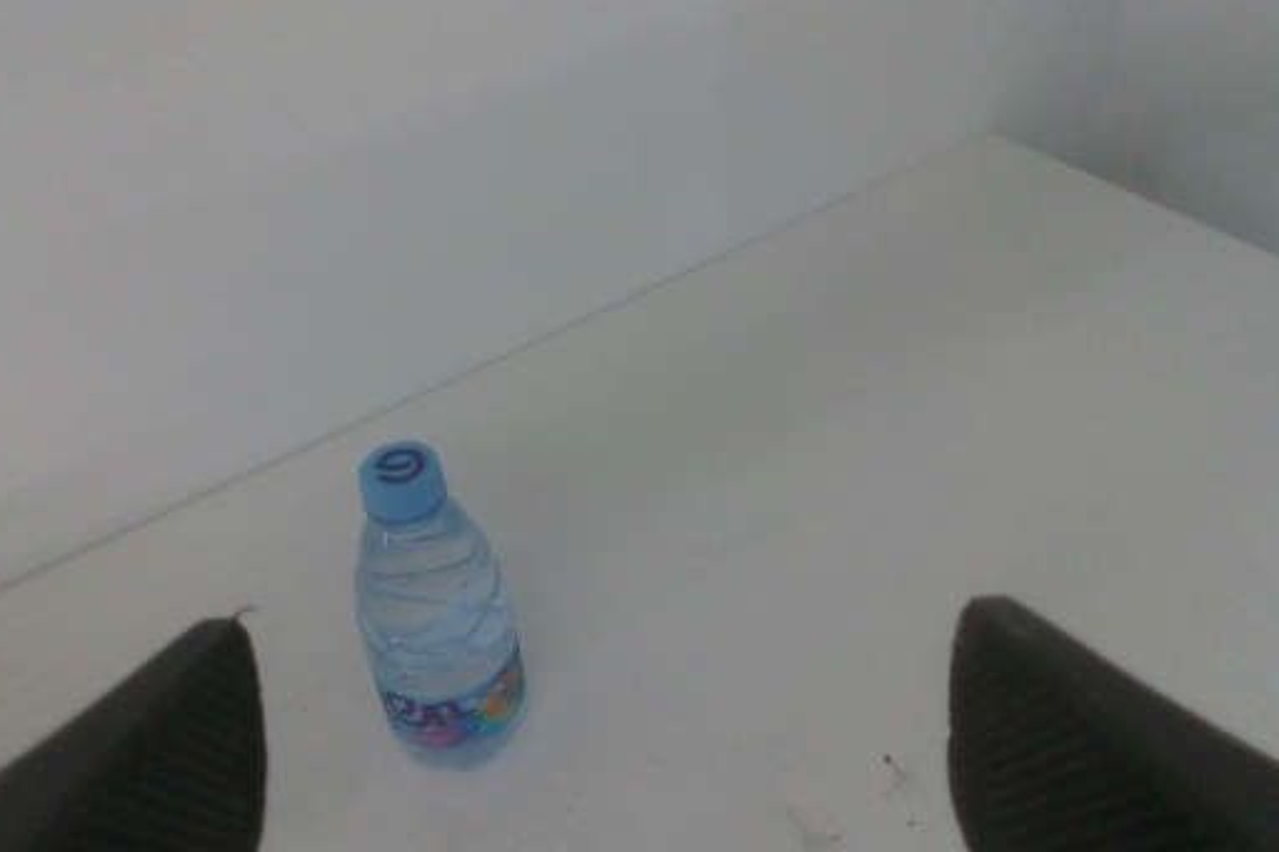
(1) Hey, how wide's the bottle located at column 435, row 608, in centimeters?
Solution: roughly 6.2 cm
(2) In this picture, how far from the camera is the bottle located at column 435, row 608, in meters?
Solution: roughly 0.439 m
